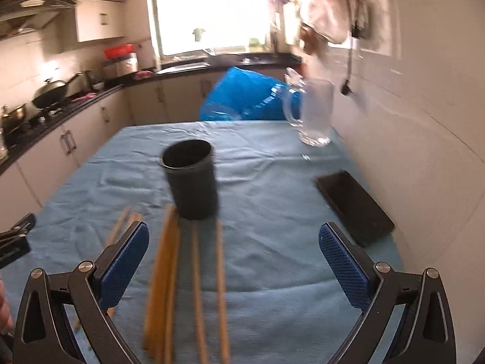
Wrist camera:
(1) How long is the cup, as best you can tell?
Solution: Approximately 12.4cm.
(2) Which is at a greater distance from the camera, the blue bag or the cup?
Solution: The blue bag.
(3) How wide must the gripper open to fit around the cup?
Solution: Approximately 6.6cm.
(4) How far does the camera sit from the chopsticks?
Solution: Approximately 22.6cm.
